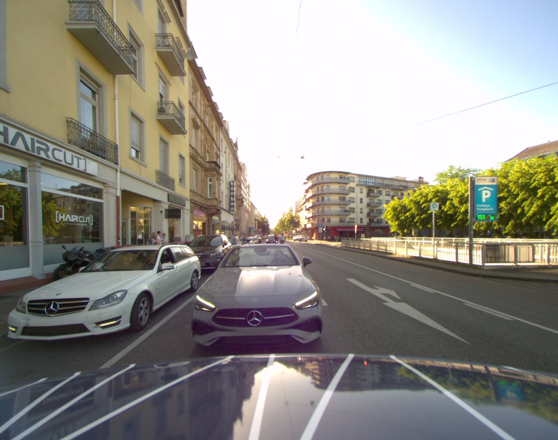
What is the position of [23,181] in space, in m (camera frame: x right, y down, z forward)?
(-7.15, -1.06, 6.41)

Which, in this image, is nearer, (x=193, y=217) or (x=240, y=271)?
(x=240, y=271)

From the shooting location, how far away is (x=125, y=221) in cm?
1312

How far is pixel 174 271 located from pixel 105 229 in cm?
622

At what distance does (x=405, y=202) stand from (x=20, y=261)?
35.7 metres

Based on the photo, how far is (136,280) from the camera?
13.8 ft

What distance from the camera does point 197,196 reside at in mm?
21088

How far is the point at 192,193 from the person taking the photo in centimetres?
1983

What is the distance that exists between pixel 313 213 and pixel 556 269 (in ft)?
177

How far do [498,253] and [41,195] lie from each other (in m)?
16.6

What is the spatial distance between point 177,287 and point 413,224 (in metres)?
31.9

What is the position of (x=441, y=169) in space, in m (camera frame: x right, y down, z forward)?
(30.76, -9.35, 46.10)

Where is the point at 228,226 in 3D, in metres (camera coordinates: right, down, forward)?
(-7.28, 1.08, 33.36)

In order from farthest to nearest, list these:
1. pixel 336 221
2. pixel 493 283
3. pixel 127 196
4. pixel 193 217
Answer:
1. pixel 336 221
2. pixel 193 217
3. pixel 127 196
4. pixel 493 283

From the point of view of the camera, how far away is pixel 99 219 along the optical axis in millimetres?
9400

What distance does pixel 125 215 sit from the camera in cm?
1316

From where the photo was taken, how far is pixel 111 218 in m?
9.67

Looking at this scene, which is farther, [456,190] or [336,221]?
[336,221]

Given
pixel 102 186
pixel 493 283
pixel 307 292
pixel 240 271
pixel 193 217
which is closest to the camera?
pixel 307 292

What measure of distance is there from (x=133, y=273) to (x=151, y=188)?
8.92 m

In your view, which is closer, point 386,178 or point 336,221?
point 336,221

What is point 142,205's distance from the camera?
44.2 ft

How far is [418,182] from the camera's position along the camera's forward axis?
252 ft
